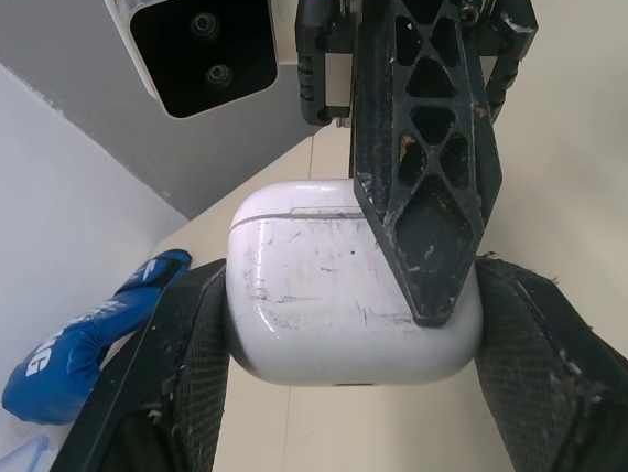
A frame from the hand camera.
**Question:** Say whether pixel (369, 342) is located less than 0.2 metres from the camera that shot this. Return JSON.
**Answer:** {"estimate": true}

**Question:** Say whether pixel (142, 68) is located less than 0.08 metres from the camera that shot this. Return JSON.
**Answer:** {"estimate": false}

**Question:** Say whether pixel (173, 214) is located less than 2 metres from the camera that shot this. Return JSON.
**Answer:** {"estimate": true}

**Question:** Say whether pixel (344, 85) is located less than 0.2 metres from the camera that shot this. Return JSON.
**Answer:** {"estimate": true}

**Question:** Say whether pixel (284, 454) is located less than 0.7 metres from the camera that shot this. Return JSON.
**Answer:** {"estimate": true}

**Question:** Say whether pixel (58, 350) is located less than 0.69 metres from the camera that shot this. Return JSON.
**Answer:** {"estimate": true}

